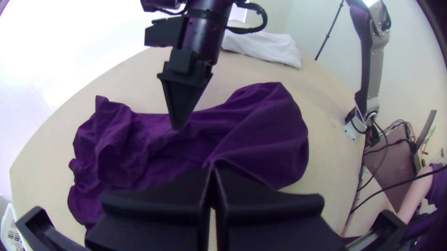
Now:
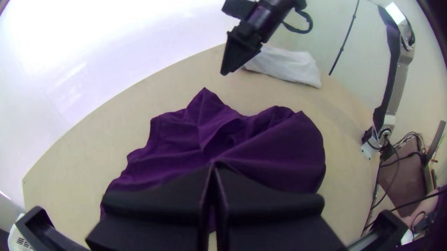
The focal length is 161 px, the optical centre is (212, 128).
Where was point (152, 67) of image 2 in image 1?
[132, 52]
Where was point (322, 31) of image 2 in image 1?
[308, 19]
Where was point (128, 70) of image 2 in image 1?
[109, 56]
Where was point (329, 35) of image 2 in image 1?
[316, 23]
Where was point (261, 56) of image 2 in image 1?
[239, 37]
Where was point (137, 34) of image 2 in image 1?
[117, 20]
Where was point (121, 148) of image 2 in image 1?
hidden
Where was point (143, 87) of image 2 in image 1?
[121, 70]
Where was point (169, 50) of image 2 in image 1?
hidden
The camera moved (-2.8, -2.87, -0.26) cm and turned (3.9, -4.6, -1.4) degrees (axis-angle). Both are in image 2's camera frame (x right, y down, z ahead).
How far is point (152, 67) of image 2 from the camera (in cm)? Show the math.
Match in image 1: (132, 52)
Lens distortion: too large to triangulate
Depth by eye ≈ 58.9 cm
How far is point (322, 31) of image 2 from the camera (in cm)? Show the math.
Match in image 1: (308, 19)
Lens distortion: too large to triangulate
Depth by eye ≈ 125.2 cm
